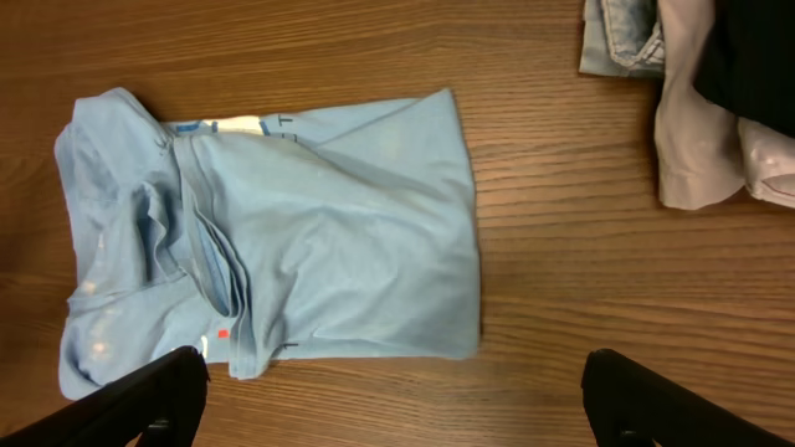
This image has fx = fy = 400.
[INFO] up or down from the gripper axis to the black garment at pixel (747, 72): up
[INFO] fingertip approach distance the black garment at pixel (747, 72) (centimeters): 13.1
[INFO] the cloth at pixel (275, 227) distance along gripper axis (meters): 0.253
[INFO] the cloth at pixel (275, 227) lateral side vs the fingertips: left
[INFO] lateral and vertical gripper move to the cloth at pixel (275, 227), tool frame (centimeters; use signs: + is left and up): (10.8, -8.3)
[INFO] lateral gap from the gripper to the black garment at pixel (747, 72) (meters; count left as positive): -0.167
